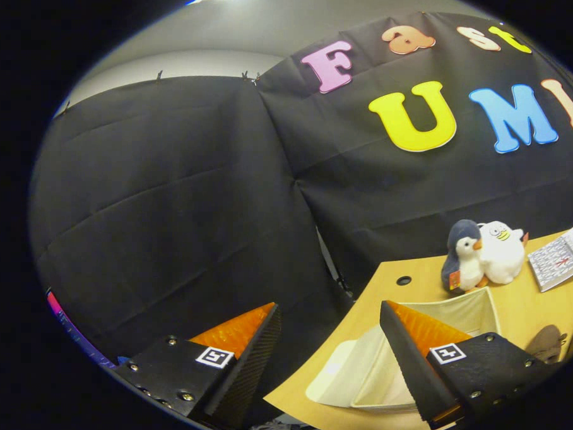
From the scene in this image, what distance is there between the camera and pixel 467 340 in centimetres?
4.9

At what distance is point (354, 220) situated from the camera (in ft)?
3.008

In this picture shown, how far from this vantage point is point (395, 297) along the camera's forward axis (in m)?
0.537

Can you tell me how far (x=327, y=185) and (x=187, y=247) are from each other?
68.1 cm

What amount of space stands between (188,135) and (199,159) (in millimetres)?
140

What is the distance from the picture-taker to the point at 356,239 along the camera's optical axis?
940mm

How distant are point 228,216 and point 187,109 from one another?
1.939 feet

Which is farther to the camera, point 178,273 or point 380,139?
point 380,139

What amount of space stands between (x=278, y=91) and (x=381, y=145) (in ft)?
2.230

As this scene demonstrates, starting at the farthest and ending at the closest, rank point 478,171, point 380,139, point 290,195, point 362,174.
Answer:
point 290,195 > point 362,174 > point 380,139 > point 478,171

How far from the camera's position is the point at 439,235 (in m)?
0.672

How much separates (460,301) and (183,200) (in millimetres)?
840

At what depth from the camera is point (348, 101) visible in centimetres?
76.7

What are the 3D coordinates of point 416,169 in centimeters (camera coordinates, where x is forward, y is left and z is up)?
(67.6, -49.4, 21.4)

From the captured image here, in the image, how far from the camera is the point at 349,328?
0.519m

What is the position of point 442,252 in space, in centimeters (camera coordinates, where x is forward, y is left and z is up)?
(67.3, -64.5, -17.7)

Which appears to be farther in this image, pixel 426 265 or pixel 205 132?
pixel 205 132

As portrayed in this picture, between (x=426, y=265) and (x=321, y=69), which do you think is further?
(x=321, y=69)

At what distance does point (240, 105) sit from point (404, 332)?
44.52 inches

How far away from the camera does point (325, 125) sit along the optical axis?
868mm

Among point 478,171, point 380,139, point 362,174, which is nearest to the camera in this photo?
point 478,171

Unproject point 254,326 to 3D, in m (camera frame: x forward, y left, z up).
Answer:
(0.109, 0.023, -0.077)

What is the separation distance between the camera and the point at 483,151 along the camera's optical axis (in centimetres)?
46.8
